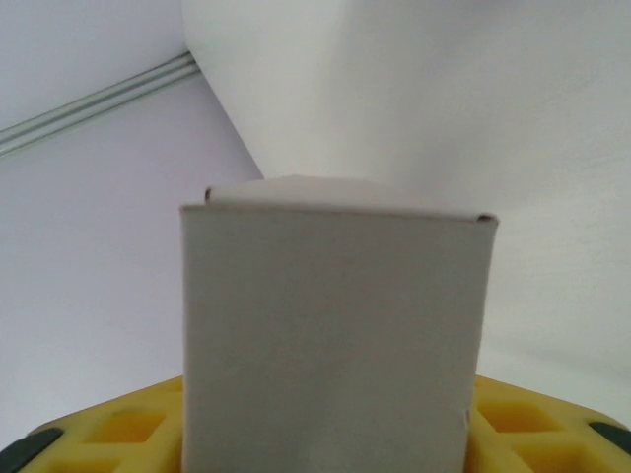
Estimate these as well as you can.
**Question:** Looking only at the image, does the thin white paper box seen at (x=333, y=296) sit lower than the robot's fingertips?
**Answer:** no

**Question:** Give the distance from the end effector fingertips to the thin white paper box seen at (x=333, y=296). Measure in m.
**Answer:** 0.046 meters

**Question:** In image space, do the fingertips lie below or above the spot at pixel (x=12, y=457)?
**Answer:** above

